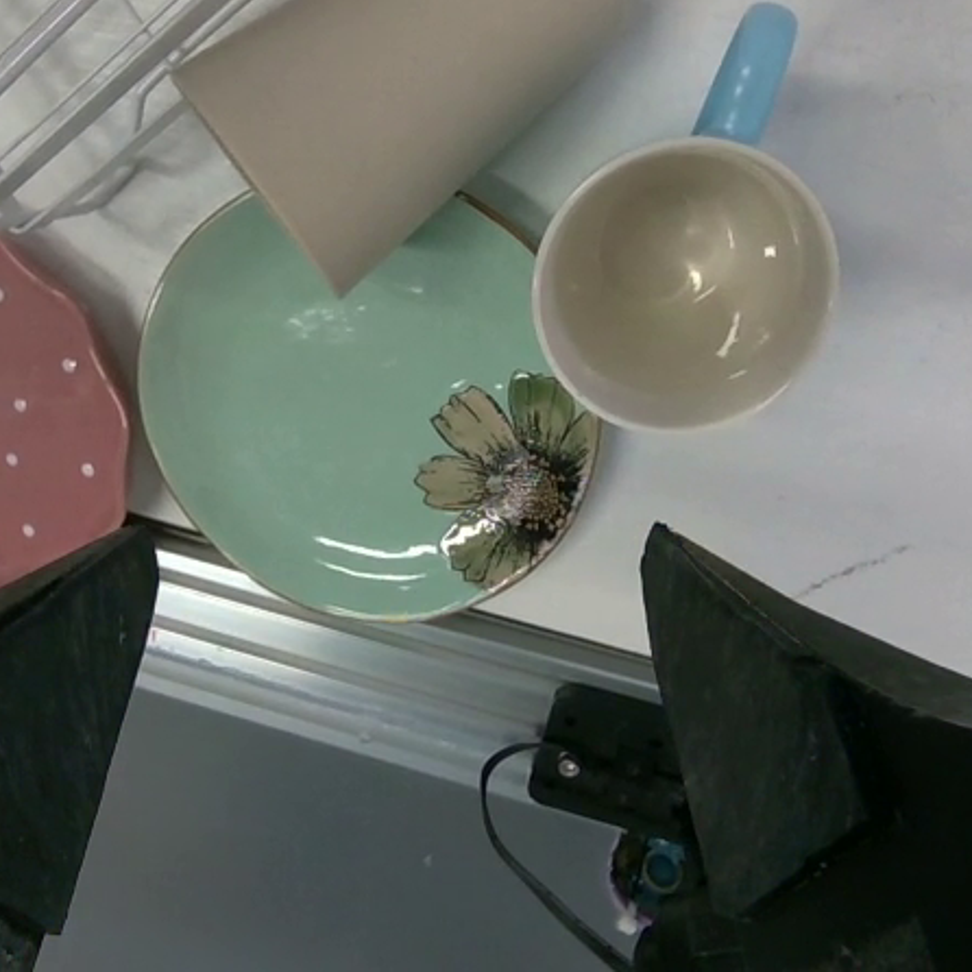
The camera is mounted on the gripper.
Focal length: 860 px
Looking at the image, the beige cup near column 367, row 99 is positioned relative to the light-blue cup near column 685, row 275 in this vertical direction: up.
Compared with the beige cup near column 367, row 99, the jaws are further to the right in the image.
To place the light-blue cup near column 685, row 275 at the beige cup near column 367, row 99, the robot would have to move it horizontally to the left in the image.
